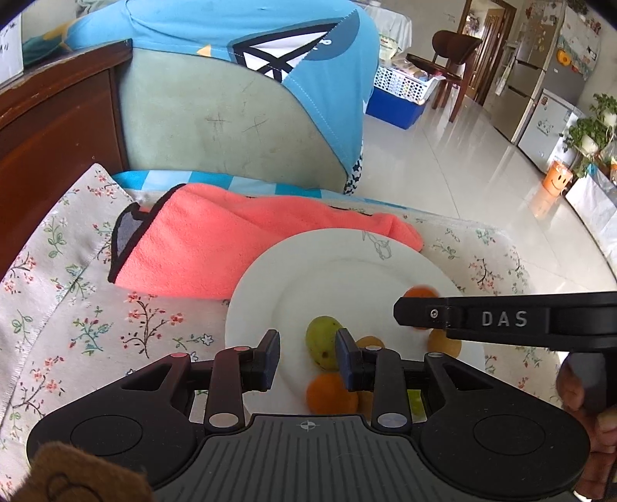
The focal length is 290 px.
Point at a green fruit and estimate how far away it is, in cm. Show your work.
Pixel: (322, 340)
Edges: (319, 367), (327, 315)
Apparent size = √((327 − 319)² + (367 − 315)²) = 53 px
True size ≈ 3.4 cm
Depth = focal length × true size / apparent size = 290 × 3.4 / 53 = 18.6 cm
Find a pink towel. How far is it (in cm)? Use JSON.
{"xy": [231, 239], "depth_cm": 23.0}
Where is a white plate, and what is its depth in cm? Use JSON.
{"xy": [328, 251], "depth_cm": 25.0}
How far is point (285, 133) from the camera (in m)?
0.31
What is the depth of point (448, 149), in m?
1.49
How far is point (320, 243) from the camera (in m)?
0.25
